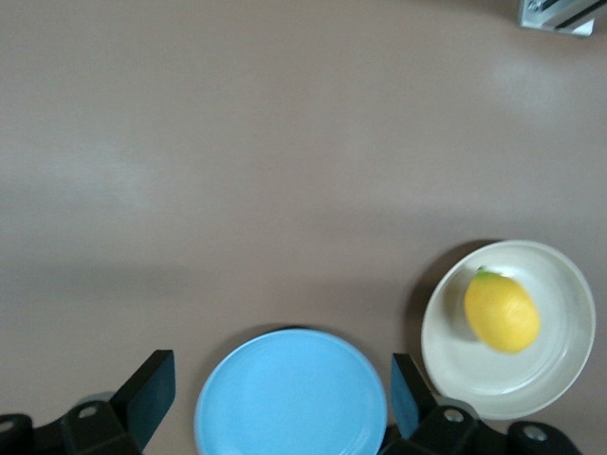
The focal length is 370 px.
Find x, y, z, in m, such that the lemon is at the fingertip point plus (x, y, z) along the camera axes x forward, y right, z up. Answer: (0.181, 0.197, -0.017)
